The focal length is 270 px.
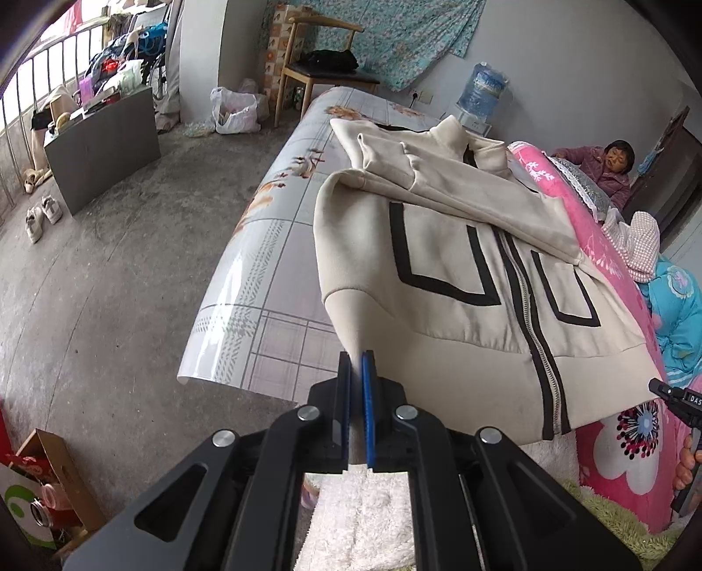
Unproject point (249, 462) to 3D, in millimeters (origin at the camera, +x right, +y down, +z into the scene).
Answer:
(-30, 49, 65)

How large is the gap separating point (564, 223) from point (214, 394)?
33.91 inches

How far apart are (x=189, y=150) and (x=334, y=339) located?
1391 mm

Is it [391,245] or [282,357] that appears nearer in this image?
[282,357]

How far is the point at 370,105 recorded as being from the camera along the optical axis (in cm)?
53.8

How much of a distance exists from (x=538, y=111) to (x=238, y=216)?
88.03 inches

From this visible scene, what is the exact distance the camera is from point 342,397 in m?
0.091

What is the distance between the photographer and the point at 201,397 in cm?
54.9

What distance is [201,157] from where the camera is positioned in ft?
3.343

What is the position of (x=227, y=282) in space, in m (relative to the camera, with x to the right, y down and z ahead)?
(-0.101, -0.011, 0.205)

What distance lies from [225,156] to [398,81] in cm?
125.9

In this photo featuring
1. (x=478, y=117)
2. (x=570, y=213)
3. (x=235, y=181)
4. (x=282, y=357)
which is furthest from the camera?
(x=478, y=117)

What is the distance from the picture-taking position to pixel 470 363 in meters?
0.197

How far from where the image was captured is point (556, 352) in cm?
23.1

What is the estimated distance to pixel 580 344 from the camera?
0.253 meters

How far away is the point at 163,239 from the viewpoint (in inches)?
29.42

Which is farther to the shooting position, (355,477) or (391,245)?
(391,245)
